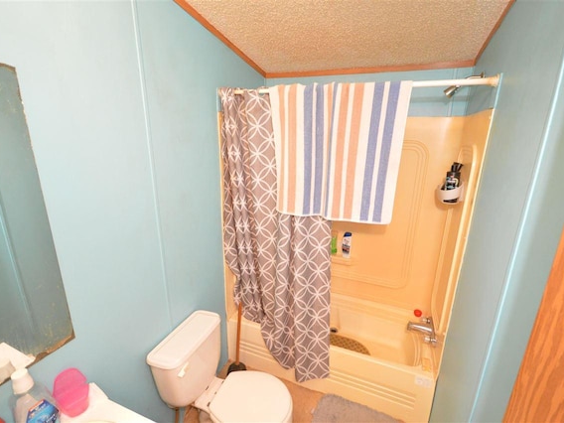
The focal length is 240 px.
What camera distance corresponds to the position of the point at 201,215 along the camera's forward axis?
1410 millimetres

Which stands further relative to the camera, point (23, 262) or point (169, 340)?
point (169, 340)

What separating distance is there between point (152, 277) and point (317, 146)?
1.05m

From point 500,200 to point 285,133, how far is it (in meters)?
0.97

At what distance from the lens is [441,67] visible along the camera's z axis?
1624 mm

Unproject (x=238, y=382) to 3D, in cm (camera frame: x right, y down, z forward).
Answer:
(-24, 96, 135)

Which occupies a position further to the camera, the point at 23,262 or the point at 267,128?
the point at 267,128

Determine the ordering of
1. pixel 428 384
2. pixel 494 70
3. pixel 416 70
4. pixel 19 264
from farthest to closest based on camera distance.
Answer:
pixel 416 70 > pixel 428 384 > pixel 494 70 > pixel 19 264

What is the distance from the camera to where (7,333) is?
2.22ft

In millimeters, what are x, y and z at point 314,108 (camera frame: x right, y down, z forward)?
(166, -533, 1248)

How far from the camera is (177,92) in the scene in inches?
45.2

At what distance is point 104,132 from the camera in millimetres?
860

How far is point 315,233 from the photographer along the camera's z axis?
142 cm

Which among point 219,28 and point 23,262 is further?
point 219,28

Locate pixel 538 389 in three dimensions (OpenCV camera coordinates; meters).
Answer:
(0.58, 0.40, 0.55)

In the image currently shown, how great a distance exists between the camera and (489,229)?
0.96 metres

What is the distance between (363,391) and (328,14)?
7.05ft

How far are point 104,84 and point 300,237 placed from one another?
1.12m

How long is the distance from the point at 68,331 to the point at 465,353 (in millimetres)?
1526

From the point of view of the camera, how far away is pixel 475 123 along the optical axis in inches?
51.8

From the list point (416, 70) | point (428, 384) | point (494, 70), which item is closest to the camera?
point (494, 70)

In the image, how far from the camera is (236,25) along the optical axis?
1.22m

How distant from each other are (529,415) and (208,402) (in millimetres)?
1346
